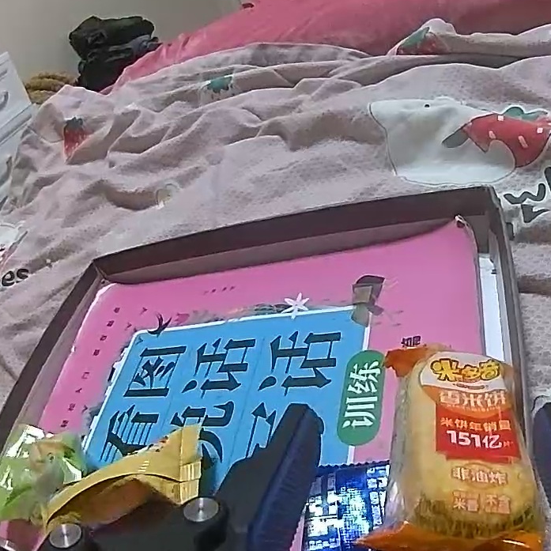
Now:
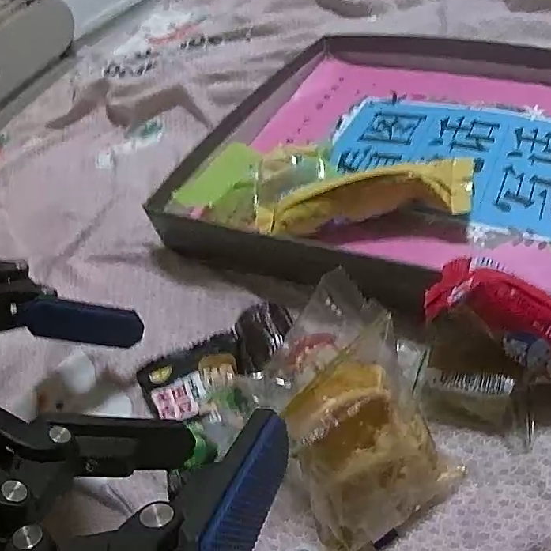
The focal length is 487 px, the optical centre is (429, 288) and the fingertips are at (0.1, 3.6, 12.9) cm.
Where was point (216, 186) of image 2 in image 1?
[1, 494]
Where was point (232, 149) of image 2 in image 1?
[20, 436]
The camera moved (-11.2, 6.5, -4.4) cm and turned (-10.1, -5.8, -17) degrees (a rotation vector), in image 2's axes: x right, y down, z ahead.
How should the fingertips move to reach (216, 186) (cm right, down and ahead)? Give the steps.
Match in image 1: (1, 494)
Lens distortion: too large to triangulate
Depth ≈ 25.2 cm
Right of the camera ≈ -12.1 cm
Down from the camera ≈ -5.8 cm
From the fingertips = (right, down, depth) − fingertips = (-12.1, -5.8, 25.2) − (0.1, 3.6, 12.9) = (-12.2, -9.4, 12.3) cm
Between the fingers? no
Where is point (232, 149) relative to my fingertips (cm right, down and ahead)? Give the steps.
Match in image 1: (20, 436)
Lens distortion: too large to triangulate
Depth ≈ 28.3 cm
Right of the camera ≈ -12.5 cm
Down from the camera ≈ -8.8 cm
From the fingertips = (right, down, depth) − fingertips = (-12.5, -8.8, 28.3) − (0.1, 3.6, 12.9) = (-12.6, -12.4, 15.4) cm
Between the fingers? no
